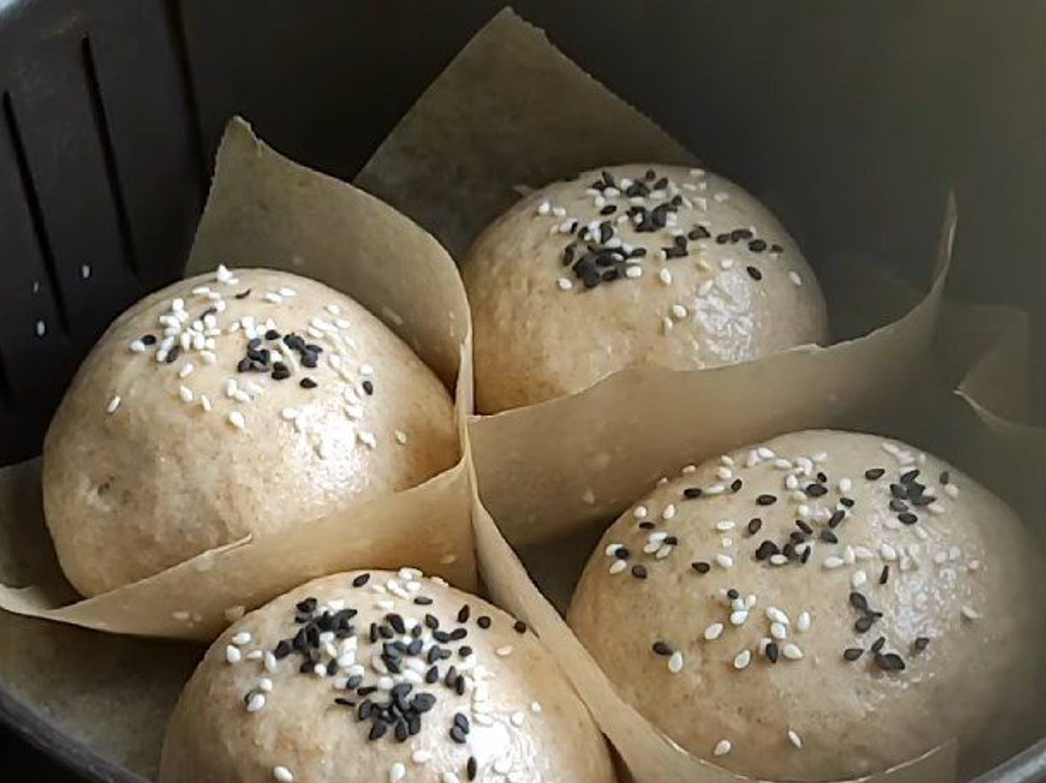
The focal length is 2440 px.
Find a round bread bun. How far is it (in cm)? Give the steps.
Pixel: (820, 608)
Edges: (576, 594), (1043, 622)
Size in the image = √((1043 − 576)² + (622 − 594)²) = 468 px
Actual size ≈ 8.2 cm
Distance = focal length × actual size / size in the image = 2440 × 8.2 / 468 = 42.8 cm
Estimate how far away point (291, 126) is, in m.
0.514
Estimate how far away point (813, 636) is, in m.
0.421
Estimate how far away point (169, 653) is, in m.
0.464
